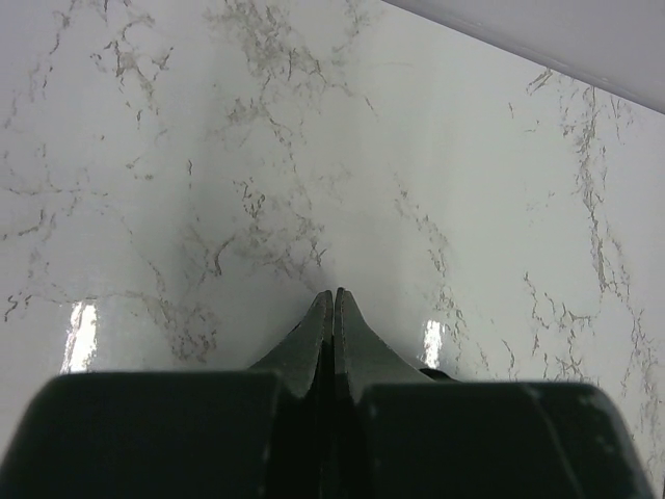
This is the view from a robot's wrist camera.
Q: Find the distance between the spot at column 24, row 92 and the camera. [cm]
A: The camera is 11.4 cm from the spot at column 24, row 92.
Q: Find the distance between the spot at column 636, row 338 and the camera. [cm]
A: The camera is 22.1 cm from the spot at column 636, row 338.
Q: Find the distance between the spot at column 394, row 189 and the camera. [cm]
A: The camera is 16.0 cm from the spot at column 394, row 189.
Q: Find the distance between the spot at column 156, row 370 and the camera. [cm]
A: The camera is 13.1 cm from the spot at column 156, row 370.
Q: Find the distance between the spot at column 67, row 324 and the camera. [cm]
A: The camera is 12.1 cm from the spot at column 67, row 324.
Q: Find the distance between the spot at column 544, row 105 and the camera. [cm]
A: The camera is 18.7 cm from the spot at column 544, row 105.
